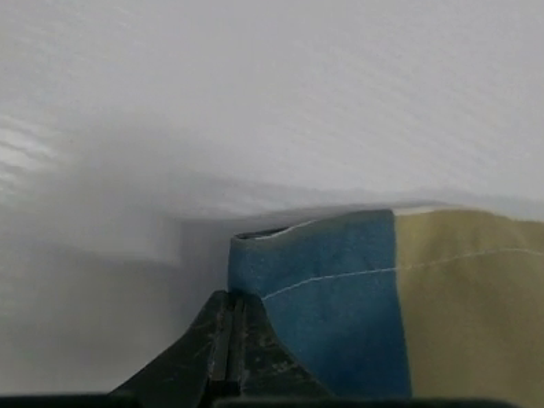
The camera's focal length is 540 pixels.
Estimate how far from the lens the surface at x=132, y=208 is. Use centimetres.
It's roughly 16.1 centimetres from the lens.
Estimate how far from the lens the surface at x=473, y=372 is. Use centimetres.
It's roughly 18.0 centimetres from the lens.
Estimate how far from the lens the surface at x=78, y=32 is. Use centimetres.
It's roughly 15.8 centimetres from the lens.
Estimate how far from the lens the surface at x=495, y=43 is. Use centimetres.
It's roughly 20.5 centimetres from the lens.
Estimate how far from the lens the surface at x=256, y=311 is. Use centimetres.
It's roughly 12.8 centimetres from the lens.
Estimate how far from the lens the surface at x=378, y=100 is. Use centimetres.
It's roughly 18.8 centimetres from the lens.
